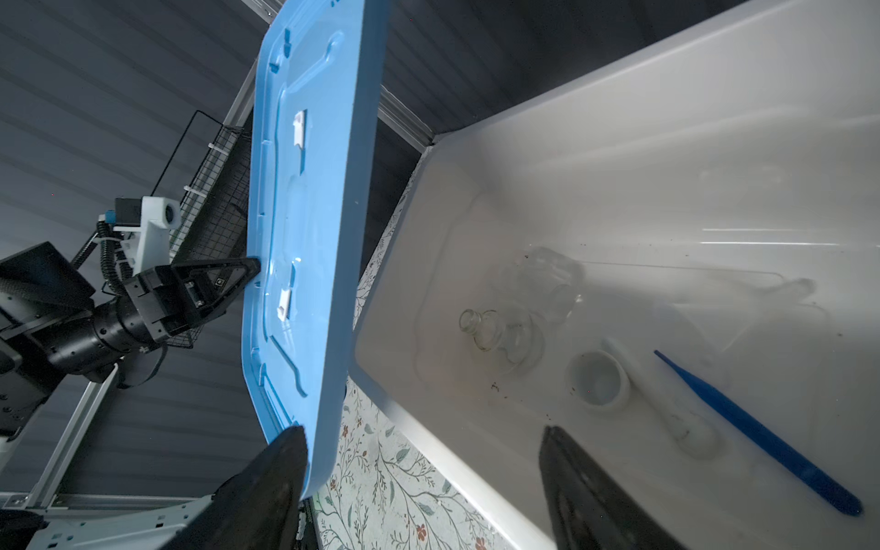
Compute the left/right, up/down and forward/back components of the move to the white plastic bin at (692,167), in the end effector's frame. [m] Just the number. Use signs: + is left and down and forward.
(-0.198, -0.048, 0.167)
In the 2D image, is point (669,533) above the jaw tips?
no
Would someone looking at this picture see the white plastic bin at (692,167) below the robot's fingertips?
no
